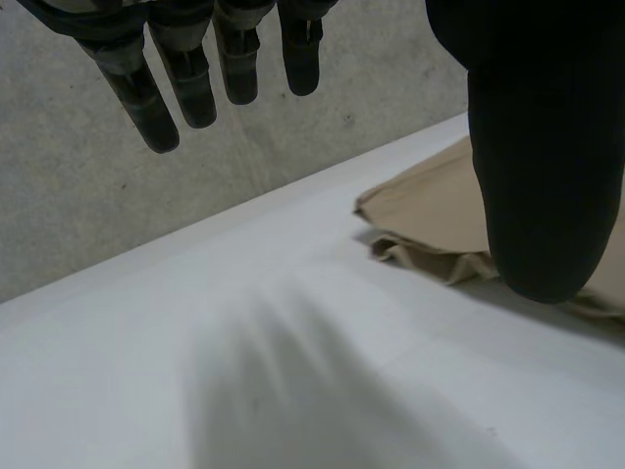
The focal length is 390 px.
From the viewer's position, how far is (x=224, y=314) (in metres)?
0.431

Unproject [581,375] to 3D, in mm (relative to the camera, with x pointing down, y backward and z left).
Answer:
(96, -257, -182)

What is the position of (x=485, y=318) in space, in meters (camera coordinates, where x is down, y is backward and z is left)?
(0.071, -0.322, -0.146)

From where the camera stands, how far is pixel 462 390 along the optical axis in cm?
27.3

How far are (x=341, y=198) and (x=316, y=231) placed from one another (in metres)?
0.097

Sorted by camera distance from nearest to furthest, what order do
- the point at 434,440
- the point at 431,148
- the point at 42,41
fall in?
the point at 434,440 < the point at 42,41 < the point at 431,148

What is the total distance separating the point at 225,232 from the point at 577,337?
0.479m

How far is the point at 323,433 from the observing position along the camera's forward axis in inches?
10.83

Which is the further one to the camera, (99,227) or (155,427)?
(99,227)

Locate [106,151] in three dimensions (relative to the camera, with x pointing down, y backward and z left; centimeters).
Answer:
(-13.1, -60.4, 32.4)

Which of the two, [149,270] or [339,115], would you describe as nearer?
[149,270]

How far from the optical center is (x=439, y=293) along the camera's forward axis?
0.364 meters

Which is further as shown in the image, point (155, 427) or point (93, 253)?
point (93, 253)

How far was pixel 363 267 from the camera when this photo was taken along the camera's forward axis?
1.439ft

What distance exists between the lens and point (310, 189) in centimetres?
67.4

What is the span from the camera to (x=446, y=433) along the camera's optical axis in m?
0.250

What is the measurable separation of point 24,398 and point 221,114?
48.0 cm

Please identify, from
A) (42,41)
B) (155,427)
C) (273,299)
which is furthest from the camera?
(42,41)

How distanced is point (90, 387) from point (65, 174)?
1.179 ft

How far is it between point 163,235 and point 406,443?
537 mm

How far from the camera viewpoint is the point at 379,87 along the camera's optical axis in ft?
2.486

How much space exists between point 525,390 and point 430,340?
78 millimetres

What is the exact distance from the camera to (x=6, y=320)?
53.5cm
